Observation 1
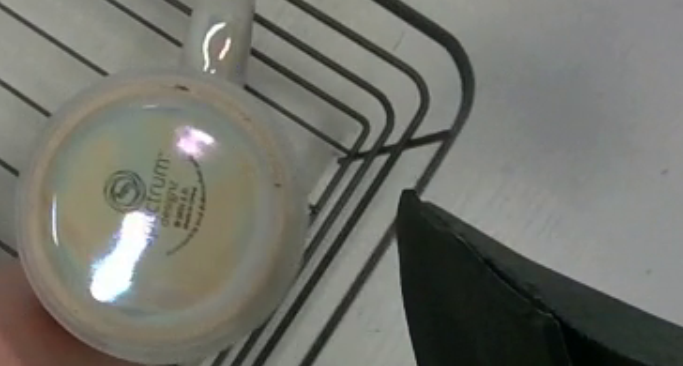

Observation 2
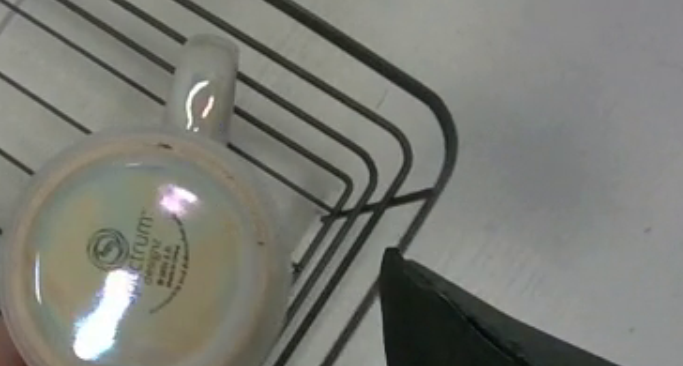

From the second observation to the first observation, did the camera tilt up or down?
down
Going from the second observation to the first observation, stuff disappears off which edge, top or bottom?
top
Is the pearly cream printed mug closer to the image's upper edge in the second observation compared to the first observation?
no
